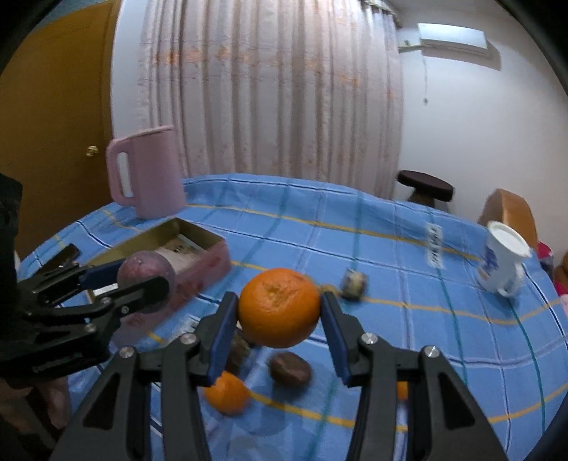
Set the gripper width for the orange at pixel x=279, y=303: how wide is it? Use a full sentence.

To fit around the orange at pixel x=279, y=303, the fingers should spread 4.2 centimeters.

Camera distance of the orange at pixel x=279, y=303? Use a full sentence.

The orange at pixel x=279, y=303 lies at roughly 10.3 centimeters from the camera.

